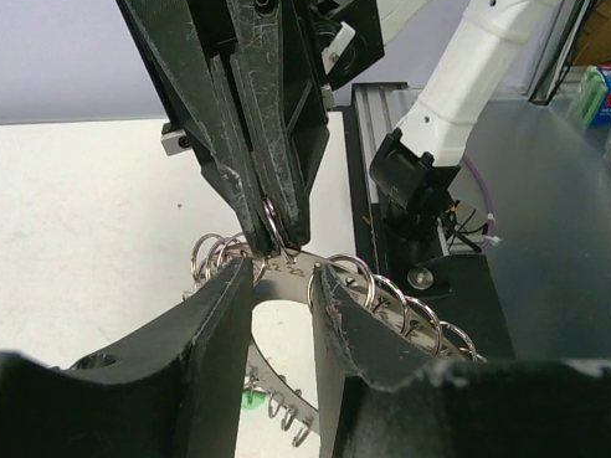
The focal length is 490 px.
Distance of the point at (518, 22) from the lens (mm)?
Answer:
~418 mm
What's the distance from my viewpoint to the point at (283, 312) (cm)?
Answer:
~57.5 cm
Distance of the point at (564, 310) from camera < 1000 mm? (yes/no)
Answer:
yes
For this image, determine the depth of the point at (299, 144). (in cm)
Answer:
~19.1 cm
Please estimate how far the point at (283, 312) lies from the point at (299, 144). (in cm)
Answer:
~40.5 cm
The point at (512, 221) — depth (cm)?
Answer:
~64.6 cm
